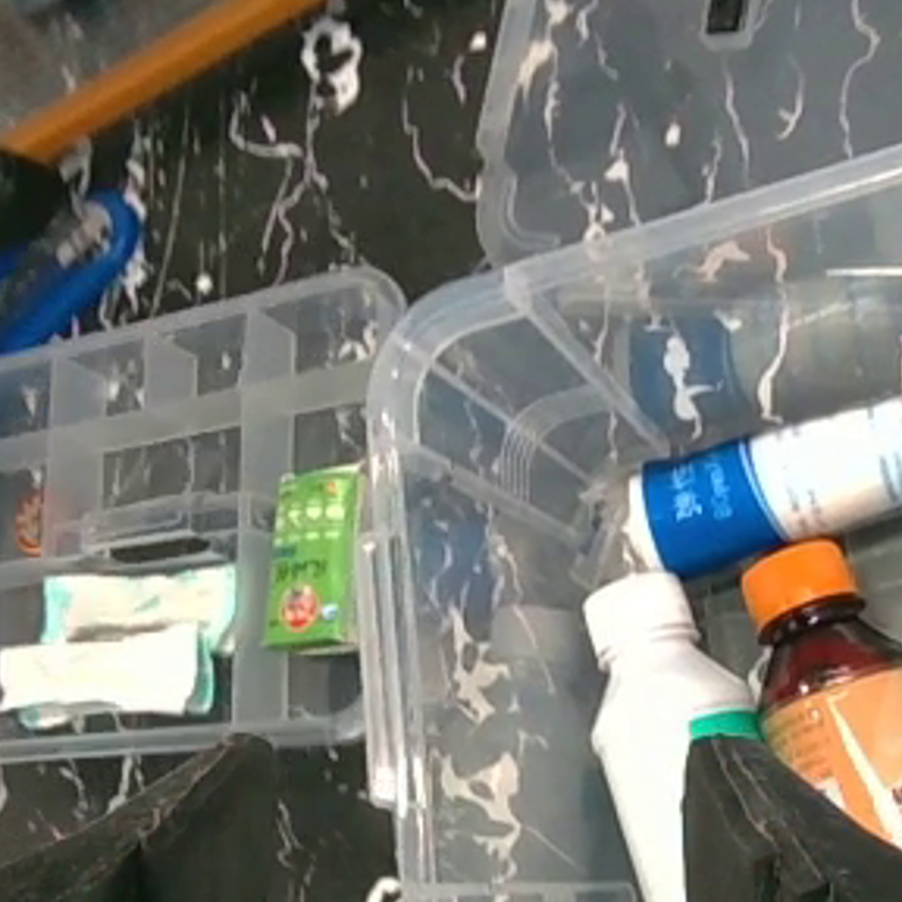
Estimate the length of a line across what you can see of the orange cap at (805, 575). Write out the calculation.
True size: about 2.8 cm
Opposite edges: (746, 597), (847, 561)
Apparent size = sqrt((847 - 746)^2 + (597 - 561)^2) = 107 px
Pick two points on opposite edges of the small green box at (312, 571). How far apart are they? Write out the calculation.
True size: about 5.9 cm
Opposite edges: (309, 649), (317, 471)
Apparent size = sqrt((317 - 309)^2 + (649 - 471)^2) = 178 px
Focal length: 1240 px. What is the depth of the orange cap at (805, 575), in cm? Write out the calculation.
Depth = focal length * true size / apparent size = 1240 * 2.8 / 107 = 32.4 cm
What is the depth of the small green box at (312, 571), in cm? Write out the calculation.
Depth = focal length * true size / apparent size = 1240 * 5.9 / 178 = 41.1 cm
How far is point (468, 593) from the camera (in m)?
0.296
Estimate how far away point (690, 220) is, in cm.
25.8
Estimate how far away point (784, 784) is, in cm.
12.3
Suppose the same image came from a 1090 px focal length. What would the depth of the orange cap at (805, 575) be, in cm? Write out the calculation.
Depth = focal length * true size / apparent size = 1090 * 2.8 / 107 = 28.5 cm
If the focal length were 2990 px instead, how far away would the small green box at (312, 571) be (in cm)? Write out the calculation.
Depth = focal length * true size / apparent size = 2990 * 5.9 / 178 = 99.1 cm
